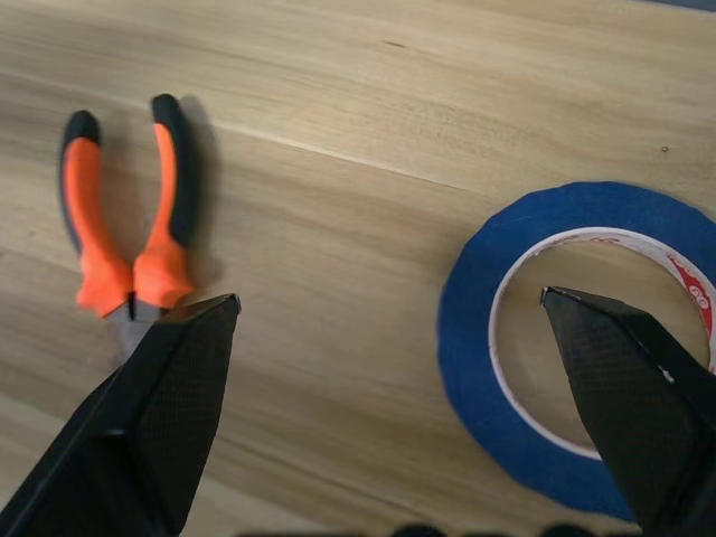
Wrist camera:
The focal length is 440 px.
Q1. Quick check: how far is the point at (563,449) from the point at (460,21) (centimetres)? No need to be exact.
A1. About 18 centimetres.

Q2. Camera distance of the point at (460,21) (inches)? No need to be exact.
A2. About 8 inches.

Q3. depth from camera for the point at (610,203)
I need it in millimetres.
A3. About 166 millimetres.

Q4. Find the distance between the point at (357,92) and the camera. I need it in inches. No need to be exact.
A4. About 8 inches.

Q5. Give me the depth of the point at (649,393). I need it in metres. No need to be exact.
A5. About 0.07 metres.

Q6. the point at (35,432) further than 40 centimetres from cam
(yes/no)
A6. No.

